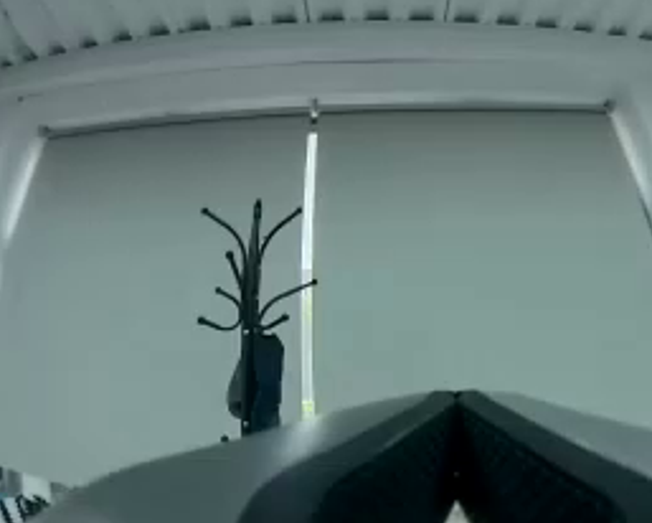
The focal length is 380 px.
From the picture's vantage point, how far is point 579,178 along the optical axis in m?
1.581

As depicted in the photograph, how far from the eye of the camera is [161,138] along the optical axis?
2.026 meters

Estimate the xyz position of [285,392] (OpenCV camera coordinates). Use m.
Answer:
(-0.168, 0.508, 1.529)

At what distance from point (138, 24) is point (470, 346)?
228.9 centimetres

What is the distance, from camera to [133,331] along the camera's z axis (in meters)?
1.706

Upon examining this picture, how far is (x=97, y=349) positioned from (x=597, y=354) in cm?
215.9

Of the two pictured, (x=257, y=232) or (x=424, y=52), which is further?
(x=424, y=52)

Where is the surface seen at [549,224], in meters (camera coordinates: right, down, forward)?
(1.012, -0.147, 1.542)

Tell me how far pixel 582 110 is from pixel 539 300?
3.865ft

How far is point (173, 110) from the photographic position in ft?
6.547

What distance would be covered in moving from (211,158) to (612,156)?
2.114 m

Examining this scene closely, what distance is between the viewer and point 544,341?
55.12 inches

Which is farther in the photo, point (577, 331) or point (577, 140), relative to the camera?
point (577, 140)

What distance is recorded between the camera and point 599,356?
133.0 centimetres

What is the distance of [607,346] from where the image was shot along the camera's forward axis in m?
1.334

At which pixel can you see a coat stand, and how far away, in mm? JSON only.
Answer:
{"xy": [249, 305], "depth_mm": 1103}

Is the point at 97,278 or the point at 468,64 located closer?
the point at 468,64

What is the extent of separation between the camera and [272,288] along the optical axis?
5.470ft
